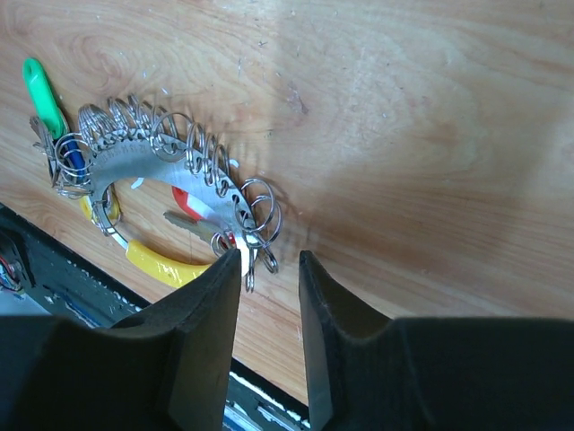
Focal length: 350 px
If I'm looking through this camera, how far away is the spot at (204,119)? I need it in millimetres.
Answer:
153mm.
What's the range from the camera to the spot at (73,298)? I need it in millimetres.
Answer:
351mm.
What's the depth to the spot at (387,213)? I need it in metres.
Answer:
0.124m.
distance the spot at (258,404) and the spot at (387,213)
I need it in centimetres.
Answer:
18.0cm.
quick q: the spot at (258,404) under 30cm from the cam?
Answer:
Yep.
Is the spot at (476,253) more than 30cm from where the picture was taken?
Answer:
Nope.
